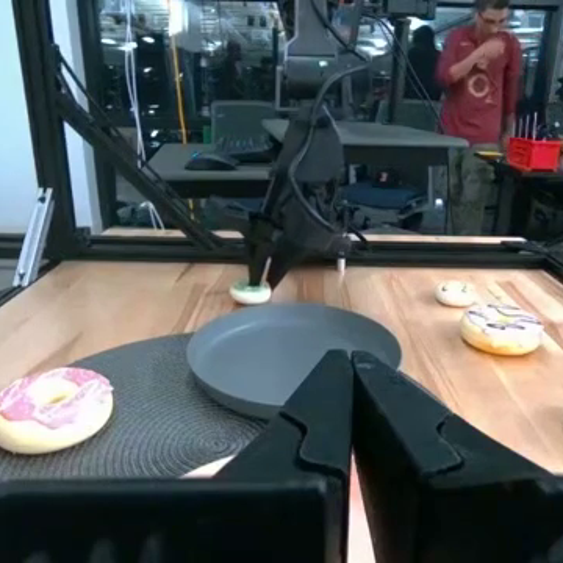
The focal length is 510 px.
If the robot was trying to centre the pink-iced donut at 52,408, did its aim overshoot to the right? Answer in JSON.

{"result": "yes"}

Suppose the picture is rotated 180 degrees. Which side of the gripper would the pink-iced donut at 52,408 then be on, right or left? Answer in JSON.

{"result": "right"}

